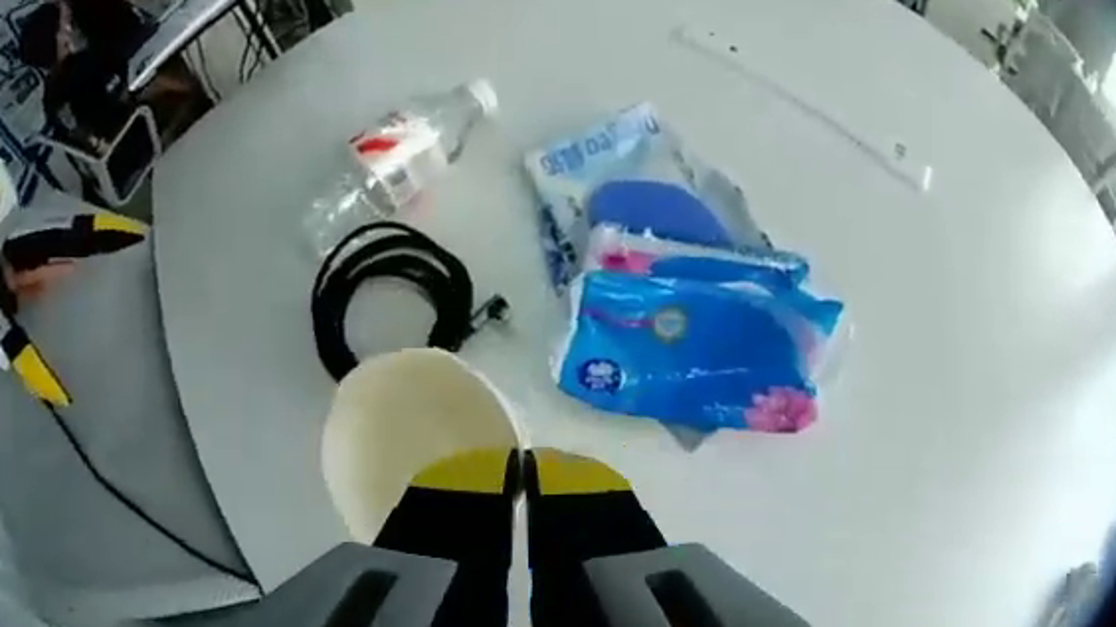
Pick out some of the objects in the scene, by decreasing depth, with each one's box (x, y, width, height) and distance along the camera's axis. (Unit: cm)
black coiled cable: [311, 222, 198, 158], 27.0 cm
clear plastic bottle: [305, 79, 194, 176], 26.2 cm
blue tissue pack: [556, 259, 287, 174], 18.4 cm

